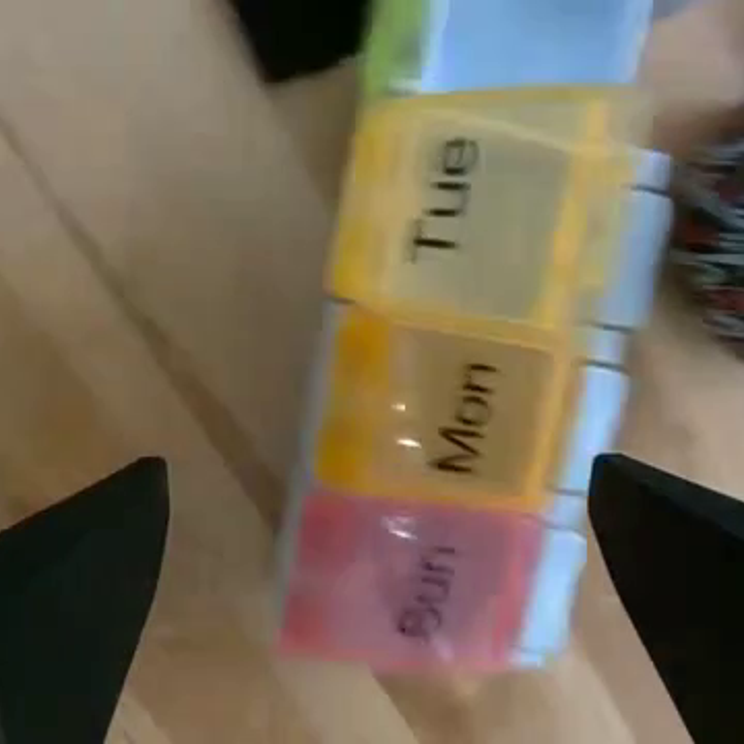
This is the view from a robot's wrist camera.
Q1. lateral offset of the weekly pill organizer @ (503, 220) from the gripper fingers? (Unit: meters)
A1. right by 0.016 m

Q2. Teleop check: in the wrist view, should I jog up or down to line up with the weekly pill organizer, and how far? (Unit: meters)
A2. up by 0.043 m

